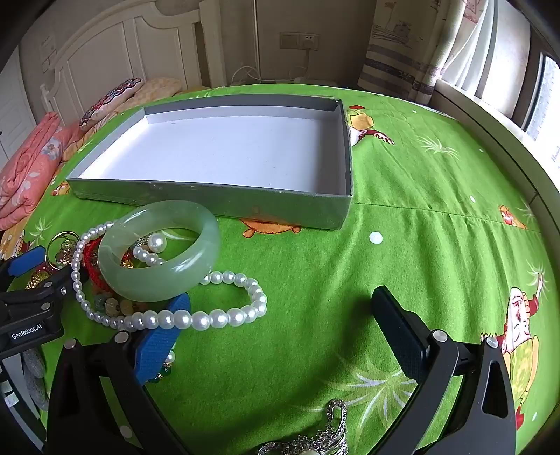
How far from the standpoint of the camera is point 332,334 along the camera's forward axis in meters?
0.10

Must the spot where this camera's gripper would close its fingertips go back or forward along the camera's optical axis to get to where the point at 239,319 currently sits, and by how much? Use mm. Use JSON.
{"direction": "back", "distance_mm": 39}

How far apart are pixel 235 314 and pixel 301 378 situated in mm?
46

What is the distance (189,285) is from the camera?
0.10 m

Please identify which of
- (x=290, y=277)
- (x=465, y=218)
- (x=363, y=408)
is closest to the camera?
(x=363, y=408)

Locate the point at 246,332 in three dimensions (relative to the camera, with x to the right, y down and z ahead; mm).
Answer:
(-18, 53, 103)

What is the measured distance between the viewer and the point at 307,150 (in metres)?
0.19

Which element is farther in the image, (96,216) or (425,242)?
(96,216)

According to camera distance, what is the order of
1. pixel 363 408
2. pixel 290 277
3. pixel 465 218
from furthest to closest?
pixel 465 218 > pixel 290 277 > pixel 363 408

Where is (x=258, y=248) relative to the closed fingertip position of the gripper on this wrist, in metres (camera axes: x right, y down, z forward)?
(-0.016, -0.026, 0.004)

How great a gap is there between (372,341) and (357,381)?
0.076 ft

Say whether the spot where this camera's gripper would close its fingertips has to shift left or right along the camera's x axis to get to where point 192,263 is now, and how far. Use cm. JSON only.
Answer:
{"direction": "left", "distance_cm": 4.5}

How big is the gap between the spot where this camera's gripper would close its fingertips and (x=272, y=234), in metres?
0.04

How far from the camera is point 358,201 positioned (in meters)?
0.15

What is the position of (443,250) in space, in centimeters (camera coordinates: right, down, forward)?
(12.0, 1.4, 12.6)

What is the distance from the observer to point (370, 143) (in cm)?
20.5

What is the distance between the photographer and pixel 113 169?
0.634 feet

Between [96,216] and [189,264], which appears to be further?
[96,216]

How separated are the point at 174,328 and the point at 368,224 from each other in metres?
0.14

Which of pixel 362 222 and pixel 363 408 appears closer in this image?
pixel 363 408

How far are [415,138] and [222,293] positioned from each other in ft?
0.94

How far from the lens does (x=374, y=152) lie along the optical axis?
0.20 meters

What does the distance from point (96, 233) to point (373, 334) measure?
195 millimetres

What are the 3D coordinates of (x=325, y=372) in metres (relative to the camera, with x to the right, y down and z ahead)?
(0.022, 0.070, 0.089)

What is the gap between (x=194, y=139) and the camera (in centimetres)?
21.3

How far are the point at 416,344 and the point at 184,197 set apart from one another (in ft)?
0.50

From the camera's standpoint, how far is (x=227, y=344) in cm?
9.9
